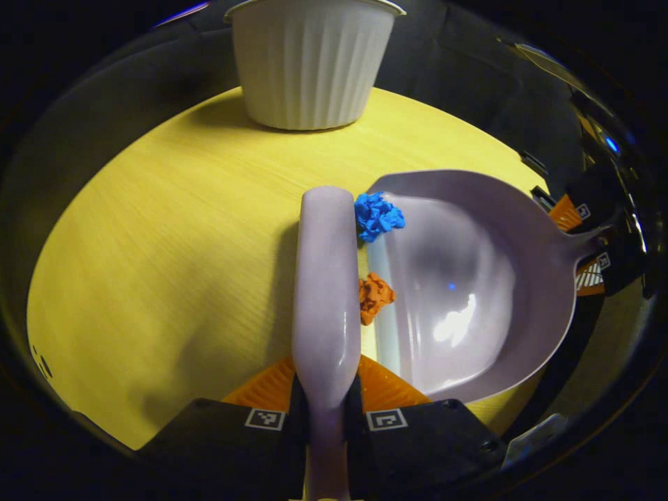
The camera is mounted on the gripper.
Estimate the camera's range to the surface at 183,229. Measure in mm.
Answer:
181 millimetres.
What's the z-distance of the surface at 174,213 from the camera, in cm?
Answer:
18.7 centimetres.
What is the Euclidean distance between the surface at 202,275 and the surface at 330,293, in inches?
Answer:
4.7 inches.
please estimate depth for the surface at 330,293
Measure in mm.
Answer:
117 millimetres.
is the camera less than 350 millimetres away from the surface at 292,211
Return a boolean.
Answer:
True
